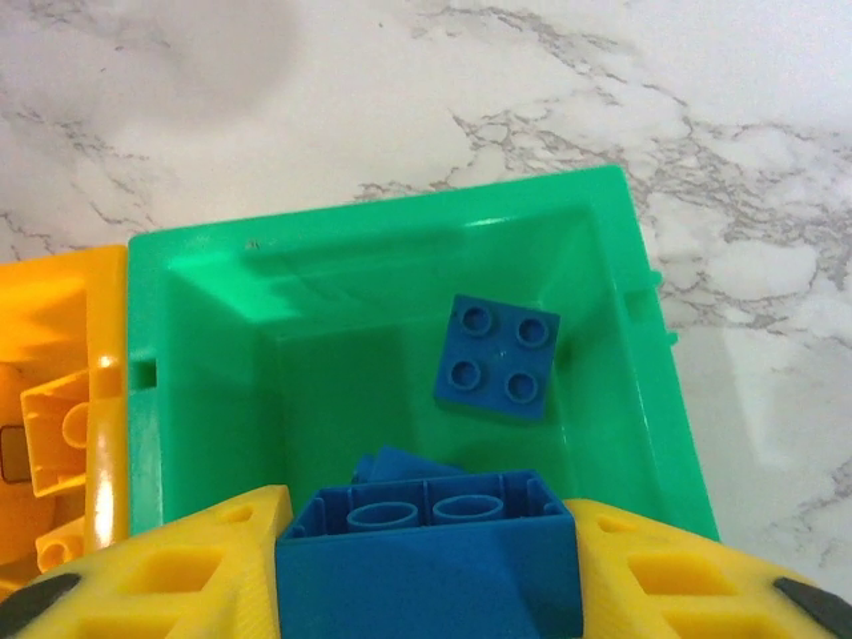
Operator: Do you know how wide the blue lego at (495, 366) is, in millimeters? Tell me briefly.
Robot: Measured across, the blue lego at (495, 366) comes to 30mm.
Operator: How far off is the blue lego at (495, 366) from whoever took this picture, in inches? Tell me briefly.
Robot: The distance between the lens and the blue lego at (495, 366) is 6in.
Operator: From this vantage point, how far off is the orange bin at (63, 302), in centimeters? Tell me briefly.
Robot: The orange bin at (63, 302) has a depth from the camera of 13cm.
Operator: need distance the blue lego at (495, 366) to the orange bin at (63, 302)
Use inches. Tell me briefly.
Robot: The blue lego at (495, 366) and the orange bin at (63, 302) are 4in apart.
